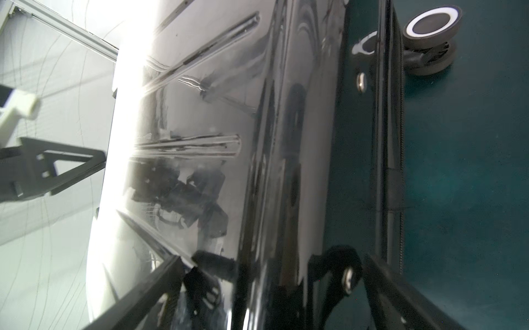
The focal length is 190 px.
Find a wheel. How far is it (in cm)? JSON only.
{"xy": [441, 54], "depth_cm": 23.1}
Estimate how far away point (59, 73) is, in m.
0.55
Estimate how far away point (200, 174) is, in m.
0.11
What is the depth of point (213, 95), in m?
0.11
